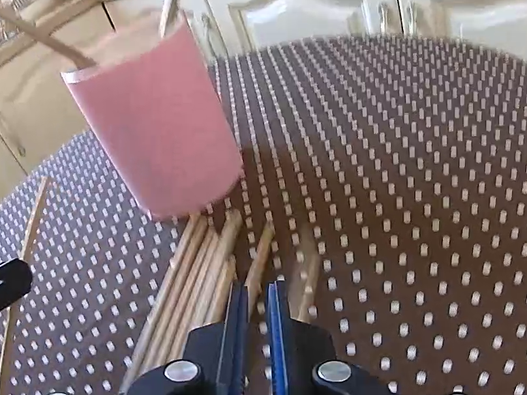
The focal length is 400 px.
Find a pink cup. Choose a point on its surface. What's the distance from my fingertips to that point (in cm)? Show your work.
Where the fingertips would meet: pixel (261, 303), depth: about 12.9 cm
Pink cup: pixel (151, 107), depth: about 21.0 cm
Forward = object depth - fingertip depth = 21.0 - 12.9 = 8.1 cm
Right of the fingertips: about -5.9 cm
Down from the fingertips: about -8.2 cm
Straight-line distance = sqrt(forward^2 + right^2 + down^2) = sqrt(8.1^2 + (-5.9)^2 + (-8.2)^2) = 12.9 cm
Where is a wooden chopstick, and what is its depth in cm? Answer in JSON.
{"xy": [79, 60], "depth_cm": 22.8}
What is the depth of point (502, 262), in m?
0.163
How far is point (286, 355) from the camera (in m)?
0.086
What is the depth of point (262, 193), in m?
0.251
